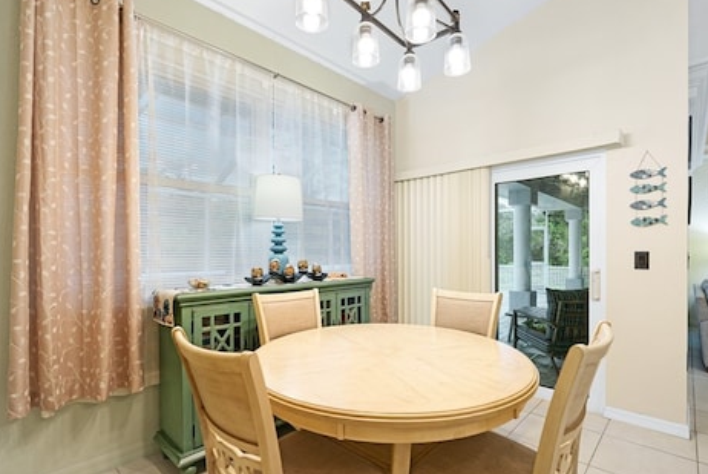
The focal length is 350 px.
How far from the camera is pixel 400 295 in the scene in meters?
3.62

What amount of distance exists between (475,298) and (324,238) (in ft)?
4.62

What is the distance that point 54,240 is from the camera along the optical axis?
64.1 inches

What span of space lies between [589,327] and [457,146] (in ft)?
6.12

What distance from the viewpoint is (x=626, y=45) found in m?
2.45

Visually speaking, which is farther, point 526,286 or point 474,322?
point 526,286

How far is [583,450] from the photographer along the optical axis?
201 cm

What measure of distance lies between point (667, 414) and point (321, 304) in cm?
237

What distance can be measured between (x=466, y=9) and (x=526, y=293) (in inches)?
92.0

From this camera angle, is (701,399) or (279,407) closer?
(279,407)

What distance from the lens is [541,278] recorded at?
2.90 meters

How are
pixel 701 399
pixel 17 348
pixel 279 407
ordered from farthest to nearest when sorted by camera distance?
1. pixel 701 399
2. pixel 17 348
3. pixel 279 407

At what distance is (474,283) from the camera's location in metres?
3.10

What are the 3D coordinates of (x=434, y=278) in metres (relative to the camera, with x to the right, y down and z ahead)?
(0.79, 0.42, 3.39)

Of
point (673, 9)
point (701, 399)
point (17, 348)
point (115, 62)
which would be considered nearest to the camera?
point (17, 348)

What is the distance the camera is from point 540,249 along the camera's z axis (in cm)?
292

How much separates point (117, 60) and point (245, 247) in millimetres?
1240

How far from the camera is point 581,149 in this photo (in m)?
2.55

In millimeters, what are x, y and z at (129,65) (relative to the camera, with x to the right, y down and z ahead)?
(-1178, -892, 1909)

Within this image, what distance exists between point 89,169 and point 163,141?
0.44 m

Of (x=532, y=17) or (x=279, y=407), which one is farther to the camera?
(x=532, y=17)

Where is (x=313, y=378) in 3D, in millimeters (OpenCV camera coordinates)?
(-140, 500, 1197)

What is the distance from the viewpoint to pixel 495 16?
2.90 m
